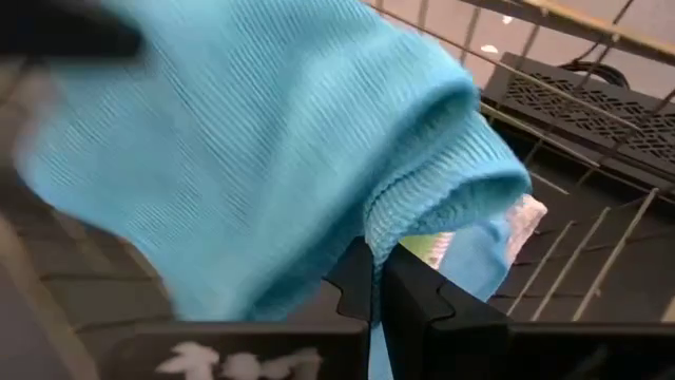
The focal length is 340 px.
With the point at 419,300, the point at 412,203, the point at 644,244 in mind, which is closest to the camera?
the point at 419,300

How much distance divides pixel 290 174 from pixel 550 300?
0.185 metres

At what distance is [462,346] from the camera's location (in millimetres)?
46

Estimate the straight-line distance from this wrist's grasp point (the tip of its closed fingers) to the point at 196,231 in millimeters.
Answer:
66

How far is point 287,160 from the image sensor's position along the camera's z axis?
107 mm

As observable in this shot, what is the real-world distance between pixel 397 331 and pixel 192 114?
91 millimetres

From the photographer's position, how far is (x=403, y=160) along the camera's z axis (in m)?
0.096

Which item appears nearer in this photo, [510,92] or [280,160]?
[280,160]

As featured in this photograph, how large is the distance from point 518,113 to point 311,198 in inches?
8.07

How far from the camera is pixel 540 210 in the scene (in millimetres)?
209

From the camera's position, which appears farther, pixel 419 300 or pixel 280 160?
pixel 280 160

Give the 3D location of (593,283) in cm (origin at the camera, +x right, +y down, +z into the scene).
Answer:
(15.2, 5.6, 20.2)

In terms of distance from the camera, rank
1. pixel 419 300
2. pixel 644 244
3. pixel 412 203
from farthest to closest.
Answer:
pixel 644 244
pixel 412 203
pixel 419 300

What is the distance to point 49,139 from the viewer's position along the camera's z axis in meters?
0.121

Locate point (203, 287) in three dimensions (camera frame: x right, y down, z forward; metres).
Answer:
(-0.051, 0.036, 0.127)

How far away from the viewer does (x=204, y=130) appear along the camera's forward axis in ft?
0.371

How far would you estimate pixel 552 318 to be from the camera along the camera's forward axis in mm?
197

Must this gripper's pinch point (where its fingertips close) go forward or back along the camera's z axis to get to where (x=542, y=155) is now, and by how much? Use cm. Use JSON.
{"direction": "forward", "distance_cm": 13.2}

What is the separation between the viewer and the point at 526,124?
0.793 ft

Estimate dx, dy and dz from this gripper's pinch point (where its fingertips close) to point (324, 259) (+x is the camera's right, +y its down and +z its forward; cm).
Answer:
(-1.5, 0.4, 0.2)

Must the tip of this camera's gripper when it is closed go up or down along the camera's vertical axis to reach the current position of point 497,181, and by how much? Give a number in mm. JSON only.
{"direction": "up", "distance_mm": 21}

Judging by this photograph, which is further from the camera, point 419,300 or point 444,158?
point 444,158

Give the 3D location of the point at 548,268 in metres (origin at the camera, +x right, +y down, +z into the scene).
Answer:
(0.131, 0.049, 0.211)

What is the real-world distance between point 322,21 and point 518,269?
19.2 centimetres

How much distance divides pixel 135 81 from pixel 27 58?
2.8 centimetres

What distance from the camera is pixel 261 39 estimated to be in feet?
0.343

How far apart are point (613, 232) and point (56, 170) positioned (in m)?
0.294
